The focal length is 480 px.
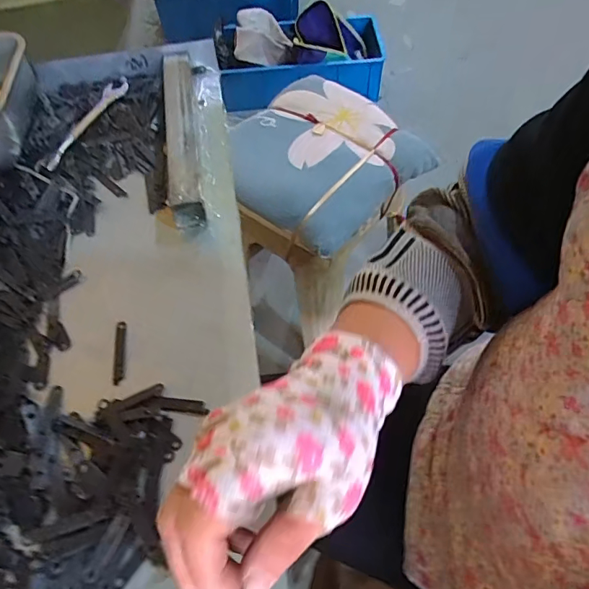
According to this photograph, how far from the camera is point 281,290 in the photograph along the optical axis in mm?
1306

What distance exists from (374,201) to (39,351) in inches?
23.39

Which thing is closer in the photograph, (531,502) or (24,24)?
(531,502)

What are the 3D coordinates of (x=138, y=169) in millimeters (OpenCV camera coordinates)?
(-157, -126, 487)

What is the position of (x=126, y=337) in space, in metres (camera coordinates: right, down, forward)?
(-0.132, 0.034, 0.380)

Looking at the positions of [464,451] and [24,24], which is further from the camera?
[24,24]

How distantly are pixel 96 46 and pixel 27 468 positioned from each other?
5.161ft

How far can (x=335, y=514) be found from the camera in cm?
21.1

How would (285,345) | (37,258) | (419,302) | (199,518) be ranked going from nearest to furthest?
(199,518)
(419,302)
(37,258)
(285,345)

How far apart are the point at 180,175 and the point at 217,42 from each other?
1526 millimetres

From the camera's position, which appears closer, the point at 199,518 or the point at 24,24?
the point at 199,518

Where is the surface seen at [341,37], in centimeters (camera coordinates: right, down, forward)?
(17.6, -97.2, 183.2)

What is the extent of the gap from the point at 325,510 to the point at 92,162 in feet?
1.391

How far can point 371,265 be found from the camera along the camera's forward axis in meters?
0.321

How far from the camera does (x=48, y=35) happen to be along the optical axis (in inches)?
54.99

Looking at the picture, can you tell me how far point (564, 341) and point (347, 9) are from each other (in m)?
2.585

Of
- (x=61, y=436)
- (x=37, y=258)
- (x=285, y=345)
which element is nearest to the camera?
(x=61, y=436)

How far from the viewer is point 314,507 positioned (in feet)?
0.685

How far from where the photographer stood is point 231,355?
36.4 centimetres

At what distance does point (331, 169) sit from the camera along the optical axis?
0.841 m

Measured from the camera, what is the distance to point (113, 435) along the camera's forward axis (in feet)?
1.071

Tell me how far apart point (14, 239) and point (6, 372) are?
0.444 feet

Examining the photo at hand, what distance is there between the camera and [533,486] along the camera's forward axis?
233 mm
